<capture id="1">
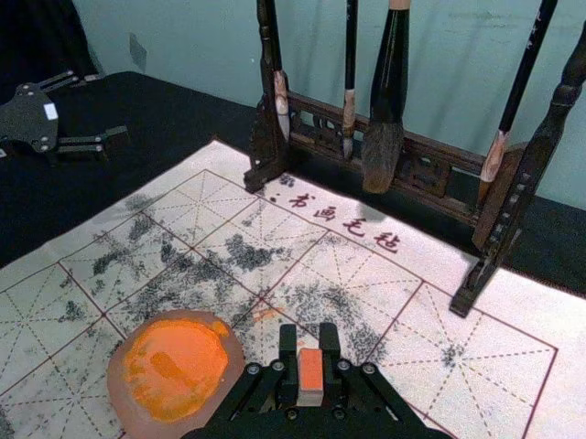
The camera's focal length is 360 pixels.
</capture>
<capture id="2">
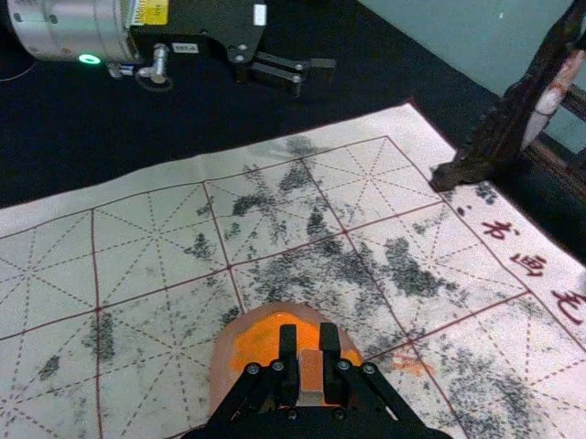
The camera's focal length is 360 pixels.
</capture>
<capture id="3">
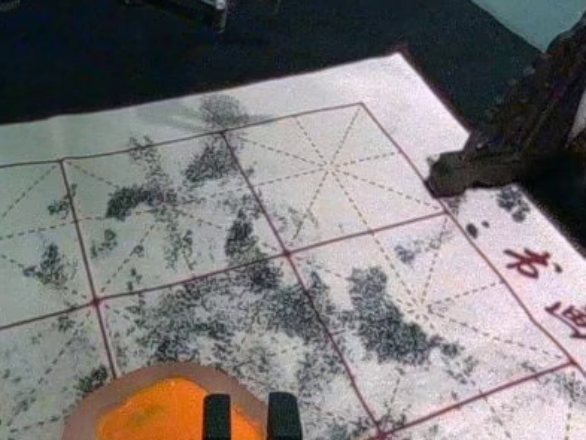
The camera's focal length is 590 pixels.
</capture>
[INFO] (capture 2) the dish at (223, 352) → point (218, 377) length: 0.6 inches
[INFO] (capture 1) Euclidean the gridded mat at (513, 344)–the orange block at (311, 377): 7.6 inches
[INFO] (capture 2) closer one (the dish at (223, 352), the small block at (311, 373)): the small block
